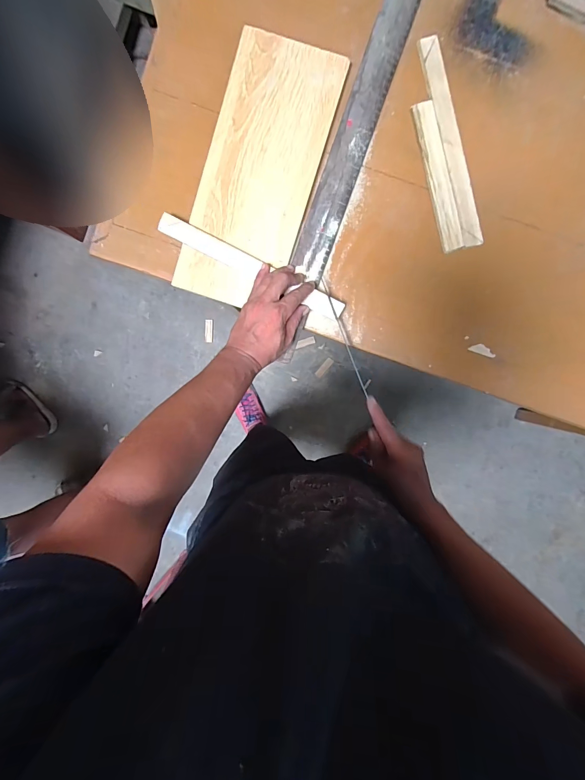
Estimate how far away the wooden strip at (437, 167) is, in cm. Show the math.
Edge pixels: (421, 102), (454, 251)
Actual span ≈ 22.1 cm
Span in pixels = √((454 - 421)² + (251 - 102)²) = 153 px
Focal length ≈ 340 px
Distance = focal length · actual span / span in pixels = 340 · 22.1 / 153 = 49.1 cm
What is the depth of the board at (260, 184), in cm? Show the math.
Edge pixels: (296, 40), (216, 300)
Actual span ≈ 39.5 cm
Span in pixels = √((296 - 216)² + (300 - 40)²) = 272 px
Distance = focal length · actual span / span in pixels = 340 · 39.5 / 272 = 49.4 cm
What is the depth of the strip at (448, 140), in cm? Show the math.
Edge pixels: (426, 37), (474, 245)
Actual span ≈ 30.8 cm
Span in pixels = √((474 - 426)² + (245 - 37)²) = 213 px
Distance = focal length · actual span / span in pixels = 340 · 30.8 / 213 = 49.2 cm
